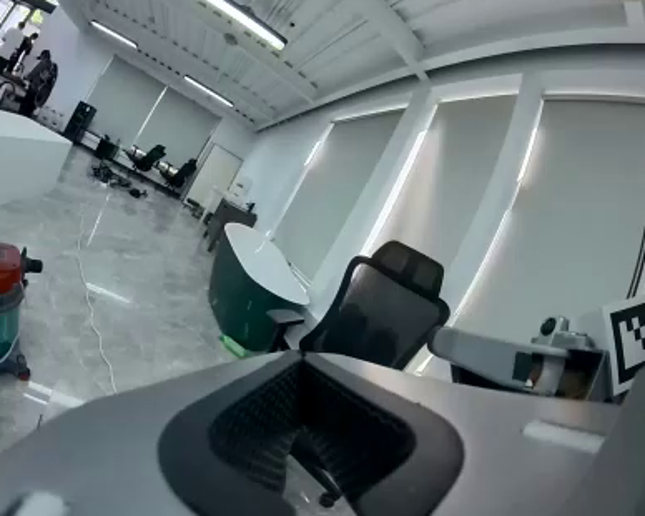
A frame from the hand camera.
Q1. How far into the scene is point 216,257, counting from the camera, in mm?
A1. 2101 mm

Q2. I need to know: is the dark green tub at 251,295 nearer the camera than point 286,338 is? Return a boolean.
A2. True

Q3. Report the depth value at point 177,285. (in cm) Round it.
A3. 196 cm

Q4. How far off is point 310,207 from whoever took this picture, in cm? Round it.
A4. 301 cm

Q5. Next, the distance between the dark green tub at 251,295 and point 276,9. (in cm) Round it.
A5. 296 cm

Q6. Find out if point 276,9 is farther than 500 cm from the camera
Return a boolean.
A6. False

